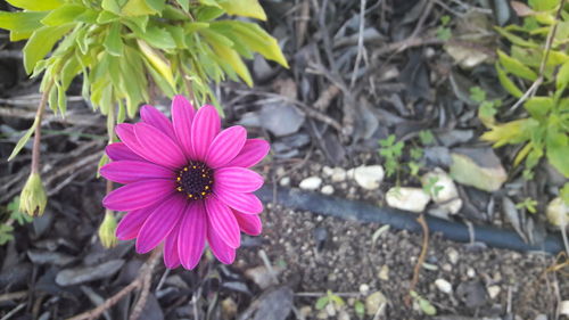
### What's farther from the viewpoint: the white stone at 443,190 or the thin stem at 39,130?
white stone

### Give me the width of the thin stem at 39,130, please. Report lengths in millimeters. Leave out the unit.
2

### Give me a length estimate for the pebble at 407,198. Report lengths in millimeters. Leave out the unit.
26

